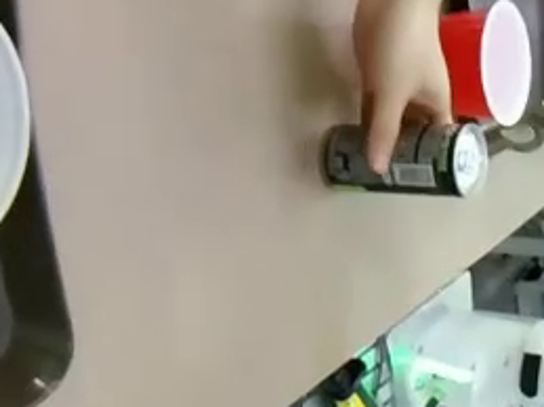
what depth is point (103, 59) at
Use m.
0.401

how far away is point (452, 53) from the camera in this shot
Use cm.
54.8

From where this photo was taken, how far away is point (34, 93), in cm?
36.8

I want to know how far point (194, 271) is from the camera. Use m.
0.468

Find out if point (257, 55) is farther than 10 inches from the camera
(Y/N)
Y.

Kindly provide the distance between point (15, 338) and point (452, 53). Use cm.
36.7

